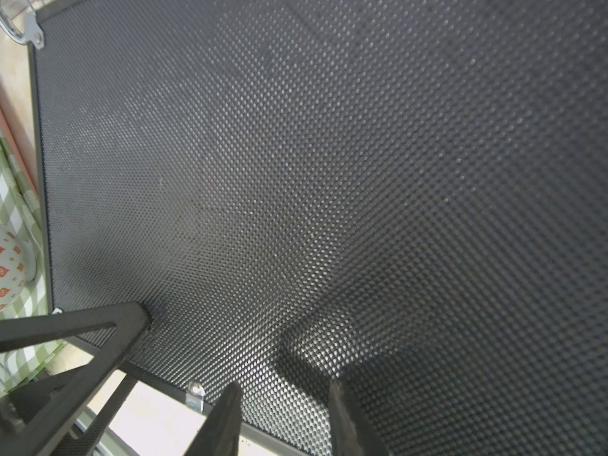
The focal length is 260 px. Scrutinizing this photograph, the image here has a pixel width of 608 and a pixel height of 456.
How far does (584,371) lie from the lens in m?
0.067

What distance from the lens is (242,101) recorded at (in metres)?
0.103

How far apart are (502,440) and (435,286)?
0.043 meters

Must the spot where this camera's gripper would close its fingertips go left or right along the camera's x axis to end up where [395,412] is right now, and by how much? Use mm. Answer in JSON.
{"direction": "right", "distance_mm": 35}

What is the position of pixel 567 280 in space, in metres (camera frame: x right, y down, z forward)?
(0.066, 0.012, 0.068)

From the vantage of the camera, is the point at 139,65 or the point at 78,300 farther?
the point at 78,300

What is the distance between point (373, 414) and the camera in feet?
0.285

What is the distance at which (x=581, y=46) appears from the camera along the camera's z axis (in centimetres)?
6.8

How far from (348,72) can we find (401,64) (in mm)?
16

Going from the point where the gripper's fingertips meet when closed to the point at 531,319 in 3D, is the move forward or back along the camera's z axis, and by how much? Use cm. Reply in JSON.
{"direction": "back", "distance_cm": 2.3}

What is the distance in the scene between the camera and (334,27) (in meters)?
0.090

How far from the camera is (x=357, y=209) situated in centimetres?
8.6

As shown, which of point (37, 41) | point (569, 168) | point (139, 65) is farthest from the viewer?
point (37, 41)

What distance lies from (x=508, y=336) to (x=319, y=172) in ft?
0.230

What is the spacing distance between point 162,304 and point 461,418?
0.129 m

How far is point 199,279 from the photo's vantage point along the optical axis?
0.114m

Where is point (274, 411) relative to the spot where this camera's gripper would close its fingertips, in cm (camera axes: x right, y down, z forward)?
(-0.7, 1.7, 0.8)

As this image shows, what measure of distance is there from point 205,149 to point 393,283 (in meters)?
0.091

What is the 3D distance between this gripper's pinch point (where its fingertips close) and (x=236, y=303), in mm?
36

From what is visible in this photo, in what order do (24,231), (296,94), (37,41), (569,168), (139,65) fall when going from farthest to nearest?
(24,231) → (37,41) → (139,65) → (296,94) → (569,168)

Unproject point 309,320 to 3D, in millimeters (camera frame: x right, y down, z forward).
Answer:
(2, 32, 94)

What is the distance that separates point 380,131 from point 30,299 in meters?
0.318

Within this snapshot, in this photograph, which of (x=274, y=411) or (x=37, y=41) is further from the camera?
(x=37, y=41)

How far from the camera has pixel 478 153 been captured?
0.243 ft

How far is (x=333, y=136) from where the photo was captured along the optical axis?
0.089m

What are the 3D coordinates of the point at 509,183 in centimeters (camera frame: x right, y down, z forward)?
(5.4, -1.1, 7.2)

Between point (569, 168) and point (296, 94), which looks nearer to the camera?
point (569, 168)
